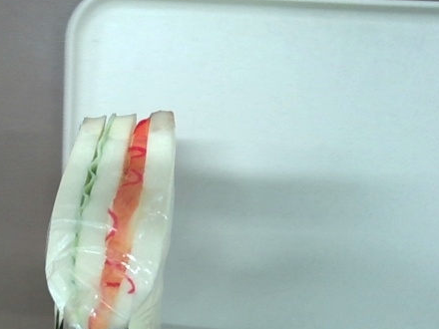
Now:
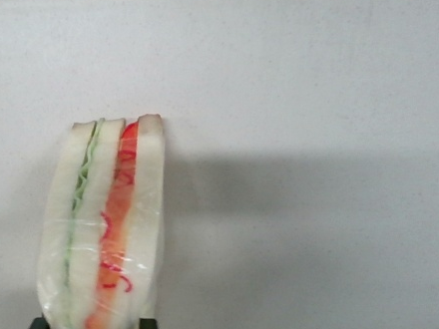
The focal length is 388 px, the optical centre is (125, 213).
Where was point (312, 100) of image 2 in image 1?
[372, 99]
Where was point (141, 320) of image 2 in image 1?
on the gripper
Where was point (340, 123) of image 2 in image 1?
[390, 117]
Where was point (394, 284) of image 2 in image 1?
[416, 240]
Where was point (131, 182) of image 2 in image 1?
moved
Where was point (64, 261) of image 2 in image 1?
moved
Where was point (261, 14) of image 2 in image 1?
[343, 35]
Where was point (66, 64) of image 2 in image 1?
[197, 59]
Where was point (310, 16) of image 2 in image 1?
[378, 39]
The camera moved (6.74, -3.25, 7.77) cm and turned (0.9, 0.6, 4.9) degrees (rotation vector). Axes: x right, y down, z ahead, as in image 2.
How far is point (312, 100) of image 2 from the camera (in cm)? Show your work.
Match in image 1: (372, 99)
Lens distortion: small
With the camera's turn undone = (372, 99) rotated by (-0.9, -0.6, -4.9) degrees = (355, 86)
Shift in x = 355 − 312 = 43 px
Pixels from centre = 355 − 125 = 230 px
Depth = (focal length × move right − pixels from centre × move ahead) / shift = (388 × 6.74 − 230 × 7.77) / 43 = (2615.12 − 1787.1) / 43 = 828.02 / 43 = 19.3 cm
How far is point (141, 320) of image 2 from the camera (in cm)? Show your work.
Match in image 1: it moves with the camera, so can't triangulate
Depth by eye ≈ 15.3 cm
